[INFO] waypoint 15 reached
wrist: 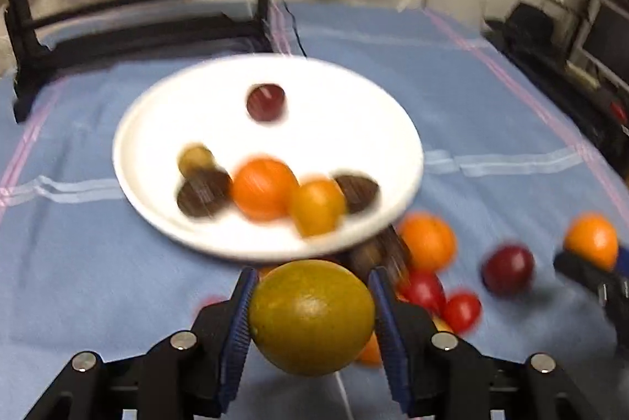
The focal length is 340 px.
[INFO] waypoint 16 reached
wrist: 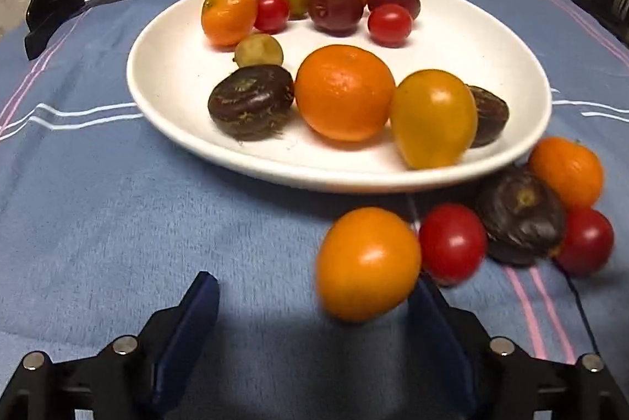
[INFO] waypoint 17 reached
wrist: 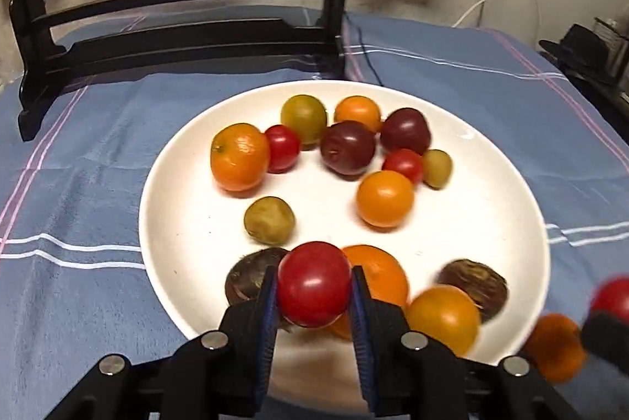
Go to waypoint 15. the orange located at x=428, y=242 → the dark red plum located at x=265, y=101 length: 0.19m
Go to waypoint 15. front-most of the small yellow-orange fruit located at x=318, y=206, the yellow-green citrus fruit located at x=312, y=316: the yellow-green citrus fruit
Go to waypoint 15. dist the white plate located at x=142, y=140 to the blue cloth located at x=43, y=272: 0.14m
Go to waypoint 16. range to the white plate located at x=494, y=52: 0.20m
